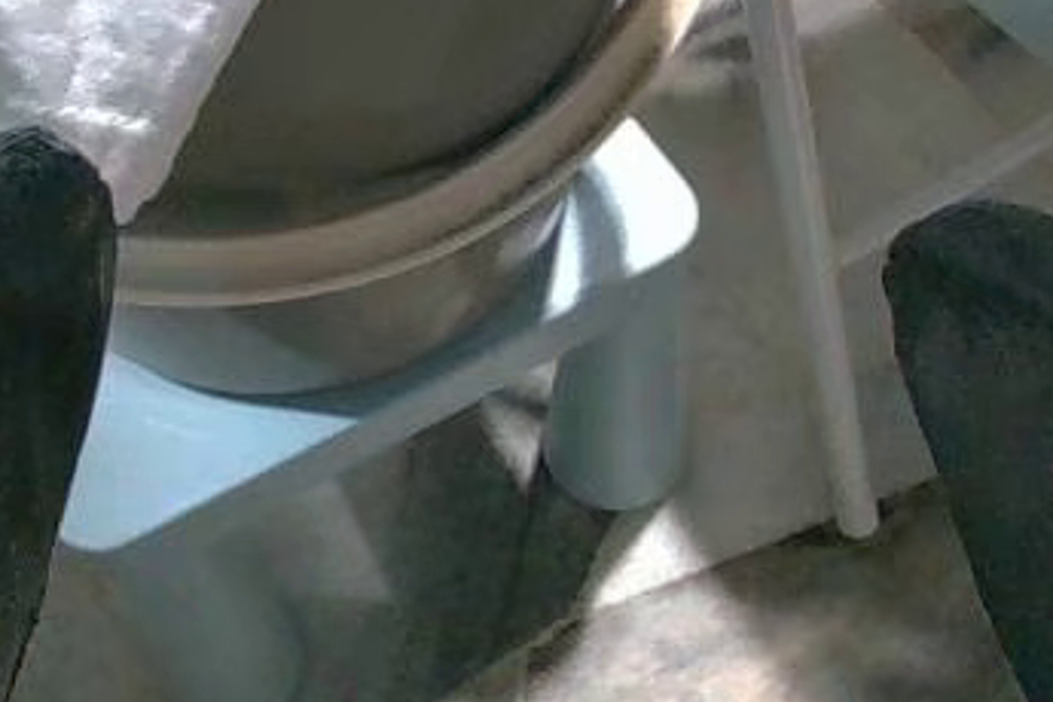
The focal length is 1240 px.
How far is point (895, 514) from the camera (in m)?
0.747
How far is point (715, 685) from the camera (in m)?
0.705
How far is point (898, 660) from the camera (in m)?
0.704
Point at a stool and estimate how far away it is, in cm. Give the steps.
Location: (184, 465)
Edge pixels: (110, 582), (686, 255)
Size in pixels = sqrt((686 - 110)**2 + (582 - 255)**2) = 662 px
Real size ~ 27.1 cm
Depth = focal length * real size / size in pixels = 1240 * 27.1 / 662 = 50.8 cm
